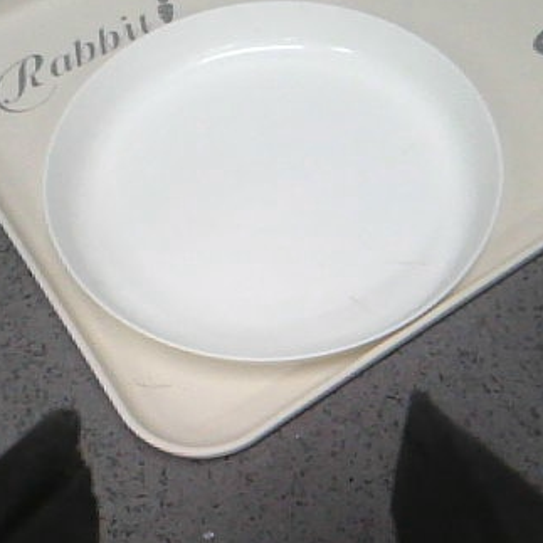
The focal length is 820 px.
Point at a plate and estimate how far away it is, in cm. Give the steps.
Location: (271, 177)
Opposite edges: (44, 182), (500, 182)
Span in the image = 500 - 44 = 456 px
Actual span ~ 18.3 cm
Distance from the camera = focal length * actual span / span in the image = 820 * 18.3 / 456 = 32.9 cm
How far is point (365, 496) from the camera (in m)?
0.281
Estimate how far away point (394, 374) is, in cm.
30.5
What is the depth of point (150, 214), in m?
0.345
